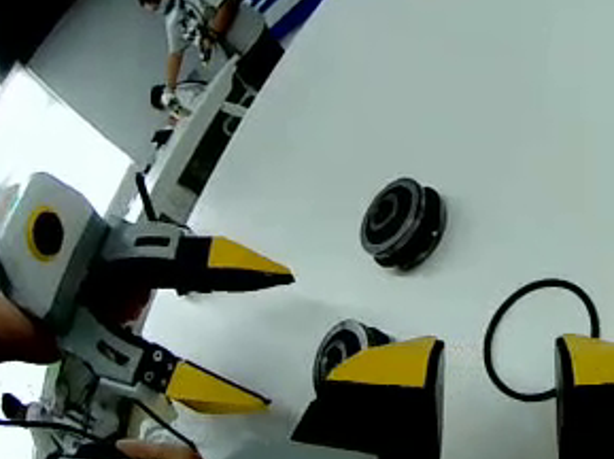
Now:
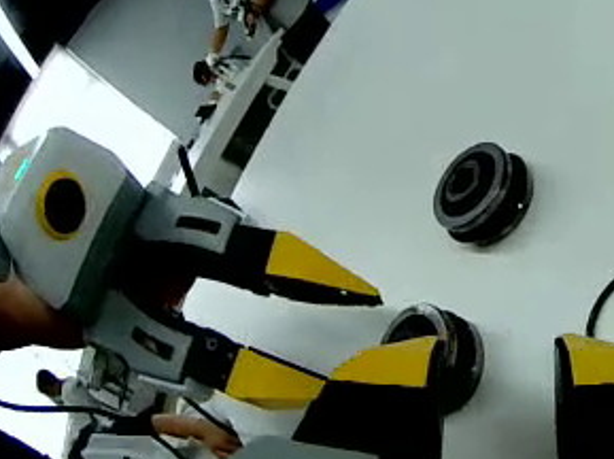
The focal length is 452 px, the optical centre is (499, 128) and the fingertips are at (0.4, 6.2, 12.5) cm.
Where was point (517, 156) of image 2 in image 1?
[432, 189]
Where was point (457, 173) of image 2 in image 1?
[380, 205]
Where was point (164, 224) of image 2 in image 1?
[124, 245]
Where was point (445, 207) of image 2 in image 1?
[368, 235]
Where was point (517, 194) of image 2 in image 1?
[431, 224]
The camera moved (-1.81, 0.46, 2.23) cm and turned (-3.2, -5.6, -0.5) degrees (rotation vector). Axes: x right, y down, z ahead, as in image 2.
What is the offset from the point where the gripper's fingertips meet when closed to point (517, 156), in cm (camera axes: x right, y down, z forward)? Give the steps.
Match in image 1: (432, 189)
Lens distortion: small
With the camera's turn undone = (432, 189) rotated by (3.2, 5.6, 0.5) degrees = (477, 163)
Parallax in x = 477 - 517 = -40 px
Pixels from centre = 477 - 499 = -22 px
Depth = (focal length · move right - pixels from centre · move ahead) / parallax = (452 · (-1.81) - (-22) · 2.23) / (-40) = (-818.12 - (-49.06)) / (-40) = -769.06 / (-40) = 19.2 cm
Right of the camera = (x - centre x) · depth / focal length = (517 - 499) · 19.2 / 452 = 0.8 cm
Down from the camera = (y - centre y) · depth / focal length = (156 - 128) · 19.2 / 452 = 1.2 cm
Offset = (right, down, depth) - fingertips = (0.8, 1.2, 19.2) - (0.4, 6.2, 12.5) = (0.4, -5.0, 6.7) cm
Between the fingers? no
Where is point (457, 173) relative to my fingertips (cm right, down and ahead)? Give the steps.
Match in image 1: (380, 205)
Lens distortion: too large to triangulate
Depth ≈ 19.2 cm
Right of the camera = (x - centre x) · depth / focal length = (457 - 499) · 19.2 / 452 = -1.8 cm
Down from the camera = (y - centre y) · depth / focal length = (173 - 128) · 19.2 / 452 = 1.9 cm
Offset = (right, down, depth) - fingertips = (-1.8, 1.9, 19.2) - (0.4, 6.2, 12.5) = (-2.2, -4.3, 6.7) cm
Between the fingers? no
